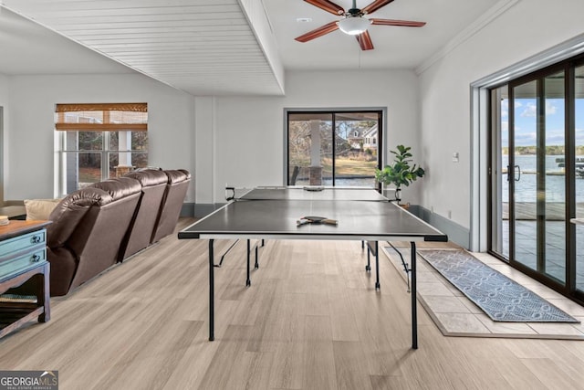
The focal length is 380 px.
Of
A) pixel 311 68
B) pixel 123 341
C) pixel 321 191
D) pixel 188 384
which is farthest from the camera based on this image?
pixel 311 68

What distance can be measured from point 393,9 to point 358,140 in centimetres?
325

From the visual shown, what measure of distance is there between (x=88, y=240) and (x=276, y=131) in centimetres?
462

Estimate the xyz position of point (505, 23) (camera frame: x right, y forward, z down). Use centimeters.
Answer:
(212, 378, -170)

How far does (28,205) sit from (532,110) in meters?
4.47

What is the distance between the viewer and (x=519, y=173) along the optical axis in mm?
3838

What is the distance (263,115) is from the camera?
7090 mm

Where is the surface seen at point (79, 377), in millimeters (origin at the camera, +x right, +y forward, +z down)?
(-1044, 1874, 898)

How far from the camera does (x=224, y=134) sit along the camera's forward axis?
7.14 metres

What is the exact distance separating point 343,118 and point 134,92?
3.99m

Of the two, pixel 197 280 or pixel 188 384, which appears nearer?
pixel 188 384

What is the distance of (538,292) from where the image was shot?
317cm

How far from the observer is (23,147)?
738cm

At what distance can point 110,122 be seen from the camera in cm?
730

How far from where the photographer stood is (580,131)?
2.95 meters

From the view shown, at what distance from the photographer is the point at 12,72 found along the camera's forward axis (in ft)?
23.5

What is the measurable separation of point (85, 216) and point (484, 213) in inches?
165

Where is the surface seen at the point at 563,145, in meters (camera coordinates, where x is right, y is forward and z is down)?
(2.24, 3.14, -0.41)

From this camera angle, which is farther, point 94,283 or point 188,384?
point 94,283

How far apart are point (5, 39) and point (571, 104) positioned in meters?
6.73

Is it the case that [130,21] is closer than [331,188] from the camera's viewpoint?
Yes

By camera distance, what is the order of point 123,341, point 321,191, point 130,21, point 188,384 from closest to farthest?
point 188,384, point 123,341, point 130,21, point 321,191

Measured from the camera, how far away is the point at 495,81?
4129mm
